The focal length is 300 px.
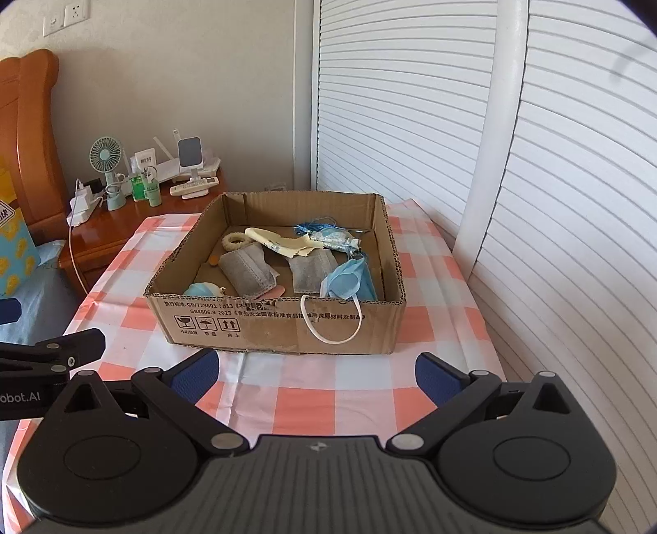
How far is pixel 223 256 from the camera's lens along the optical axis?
398 mm

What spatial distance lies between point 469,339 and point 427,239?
0.211m

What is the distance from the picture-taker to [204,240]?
410 millimetres

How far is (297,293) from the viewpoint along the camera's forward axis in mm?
348

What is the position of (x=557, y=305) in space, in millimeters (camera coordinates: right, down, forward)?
(303, 30, 298)

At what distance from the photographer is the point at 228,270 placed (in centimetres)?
37.8

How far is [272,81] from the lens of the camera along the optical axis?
2.849 feet

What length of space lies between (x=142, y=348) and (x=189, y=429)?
0.320m

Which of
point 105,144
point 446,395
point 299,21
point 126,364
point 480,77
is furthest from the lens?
point 299,21

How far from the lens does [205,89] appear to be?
80.4 cm

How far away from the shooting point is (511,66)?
9.91 inches

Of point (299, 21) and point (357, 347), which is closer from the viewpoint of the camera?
point (357, 347)

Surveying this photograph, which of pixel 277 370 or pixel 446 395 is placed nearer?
pixel 446 395

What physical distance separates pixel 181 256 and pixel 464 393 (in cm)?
34.7

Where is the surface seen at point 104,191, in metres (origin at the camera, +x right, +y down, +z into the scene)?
(-0.673, -0.286, 0.767)

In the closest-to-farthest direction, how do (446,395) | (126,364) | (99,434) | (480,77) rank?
(99,434)
(446,395)
(126,364)
(480,77)

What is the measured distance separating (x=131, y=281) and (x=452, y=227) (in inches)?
21.59

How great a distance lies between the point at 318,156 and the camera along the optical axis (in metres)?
1.027

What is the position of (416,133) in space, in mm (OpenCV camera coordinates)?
(194, -293, 531)

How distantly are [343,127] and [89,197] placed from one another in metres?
0.773

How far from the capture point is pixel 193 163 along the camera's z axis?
73.2cm

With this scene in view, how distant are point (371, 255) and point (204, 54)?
863mm
